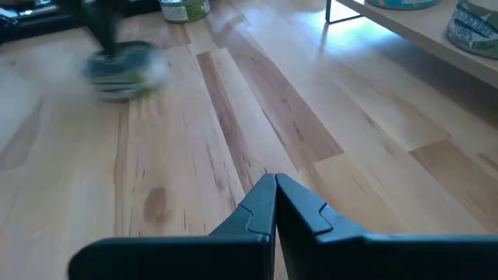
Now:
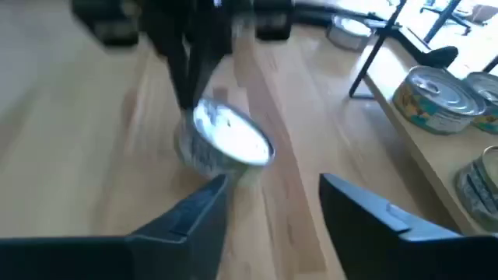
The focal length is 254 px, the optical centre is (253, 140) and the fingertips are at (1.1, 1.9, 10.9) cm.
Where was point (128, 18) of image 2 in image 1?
out of view
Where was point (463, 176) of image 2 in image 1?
[451, 24]
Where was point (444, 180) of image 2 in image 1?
[438, 38]
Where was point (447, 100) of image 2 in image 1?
out of view
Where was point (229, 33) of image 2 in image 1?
out of view
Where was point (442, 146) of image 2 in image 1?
[428, 17]
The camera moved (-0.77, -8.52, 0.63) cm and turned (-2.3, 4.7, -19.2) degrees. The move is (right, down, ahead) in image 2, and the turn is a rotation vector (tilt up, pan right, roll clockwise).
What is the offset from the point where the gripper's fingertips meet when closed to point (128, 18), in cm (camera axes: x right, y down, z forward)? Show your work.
In image 1: out of view, so can't triangulate
Estimated depth ≈ 21.5 cm
Right of the camera ≈ -10.8 cm
Down from the camera ≈ -10.5 cm
Offset = (right, down, depth) − fingertips = (-10.8, -10.5, 21.5) − (1.1, 1.9, 10.9) = (-11.9, -12.4, 10.6) cm
If I closed now, would that point be between the fingertips? no
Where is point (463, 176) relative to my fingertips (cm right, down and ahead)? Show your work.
In image 1: (451, 24)
Lens distortion: small
Without the rotation = (451, 24) rotated by (2.3, -4.7, 19.2) degrees = (449, 85)
Shift in y = 85 − 176 = -91 px
Pixels from centre = 85 − 140 = -55 px
Depth = (focal length × move down − pixels from centre × move ahead) ÷ shift = (254 × (-8.52) − (-55) × 0.63) ÷ (-91) = (-2164.08 − (-34.65)) ÷ (-91) = -2129.43 ÷ (-91) = 23.4 cm
Right of the camera ≈ 19.6 cm
Down from the camera ≈ 3.4 cm
Offset = (right, down, depth) − fingertips = (19.6, 3.4, 23.4) − (1.1, 1.9, 10.9) = (18.5, 1.5, 12.5) cm
If I closed now, would that point be between the fingertips? no
